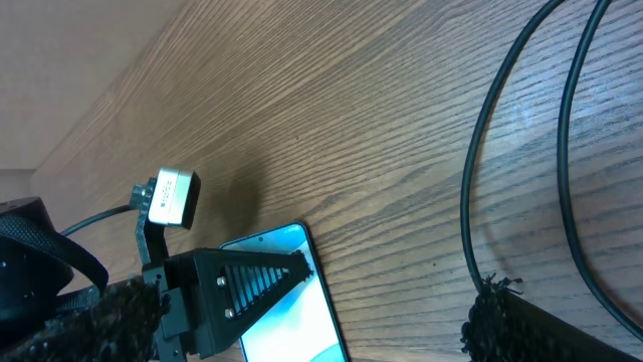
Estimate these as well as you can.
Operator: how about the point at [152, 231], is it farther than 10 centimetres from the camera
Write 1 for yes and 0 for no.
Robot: 1
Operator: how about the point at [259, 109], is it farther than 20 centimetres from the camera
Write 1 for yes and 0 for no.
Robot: 1
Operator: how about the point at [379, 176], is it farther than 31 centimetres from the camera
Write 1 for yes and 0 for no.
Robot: 0
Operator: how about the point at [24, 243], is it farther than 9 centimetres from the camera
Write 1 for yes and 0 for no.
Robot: 1
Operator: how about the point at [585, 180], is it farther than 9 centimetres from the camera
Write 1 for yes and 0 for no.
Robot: 1
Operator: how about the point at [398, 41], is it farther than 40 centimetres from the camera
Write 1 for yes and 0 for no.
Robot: 0
